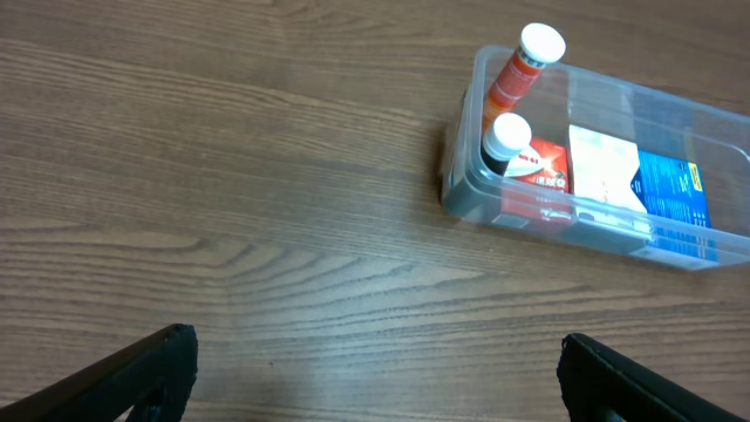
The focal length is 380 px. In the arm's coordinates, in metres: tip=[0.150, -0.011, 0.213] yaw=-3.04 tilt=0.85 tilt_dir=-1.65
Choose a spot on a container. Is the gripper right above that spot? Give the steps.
Container: pixel (681, 129)
Spot straight below the gripper: (315, 355)
Offset right in the picture ≈ 0.339 m
Offset up in the picture ≈ 0.211 m
Picture right, in the arm's axes = (cos(yaw), sin(yaw)) = (cos(-3.04), sin(-3.04)) = (-0.995, -0.101)
Picture up, in the arm's axes = (-sin(yaw), cos(yaw)) = (0.101, -0.995)
Move = offset right × picture right + offset up × picture up = 0.339 × (-0.995, -0.101) + 0.211 × (0.101, -0.995) = (-0.316, -0.244) m
Goal = tip + move = (0.150, -0.011) + (-0.316, -0.244) = (-0.166, -0.255) m
Length of the move = √((-0.316)² + (-0.244)²) = 0.399 m
Lined up (within 0.02 m)? 0.399 ≥ 0.02, so no
